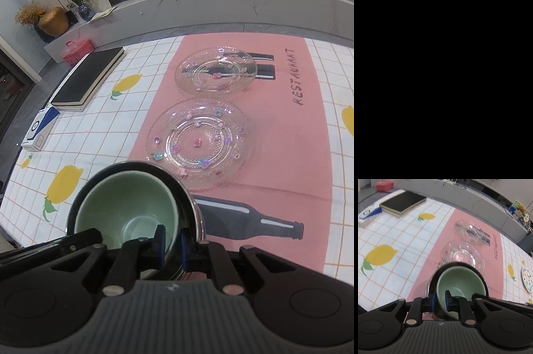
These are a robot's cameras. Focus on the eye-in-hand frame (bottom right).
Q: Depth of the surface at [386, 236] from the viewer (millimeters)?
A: 288 millimeters
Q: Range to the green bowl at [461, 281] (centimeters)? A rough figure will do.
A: 20 centimeters
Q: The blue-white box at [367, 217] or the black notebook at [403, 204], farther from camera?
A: the black notebook
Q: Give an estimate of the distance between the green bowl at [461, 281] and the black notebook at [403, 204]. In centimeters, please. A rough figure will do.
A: 41 centimeters
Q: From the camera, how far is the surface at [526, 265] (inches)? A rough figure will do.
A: 19 inches
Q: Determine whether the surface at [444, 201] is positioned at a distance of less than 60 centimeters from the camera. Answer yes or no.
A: no
